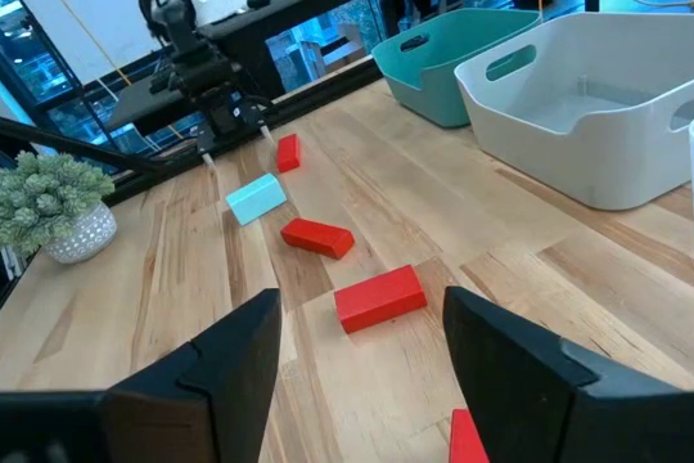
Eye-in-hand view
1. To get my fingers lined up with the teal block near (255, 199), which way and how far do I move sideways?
9.5 centimetres to the left
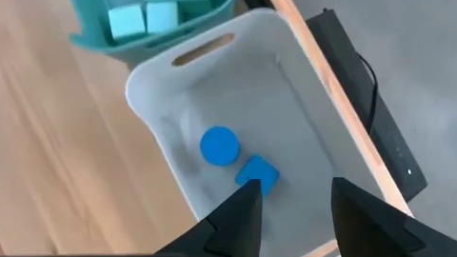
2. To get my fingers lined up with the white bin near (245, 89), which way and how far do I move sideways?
3.7 centimetres to the left
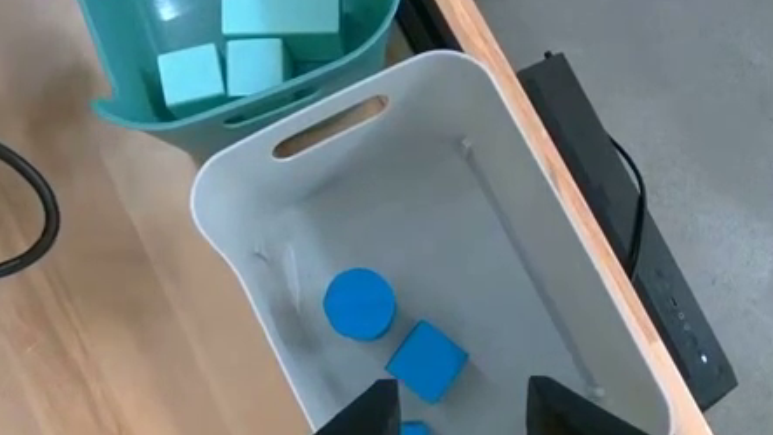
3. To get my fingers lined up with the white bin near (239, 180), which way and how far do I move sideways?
9.1 centimetres to the left
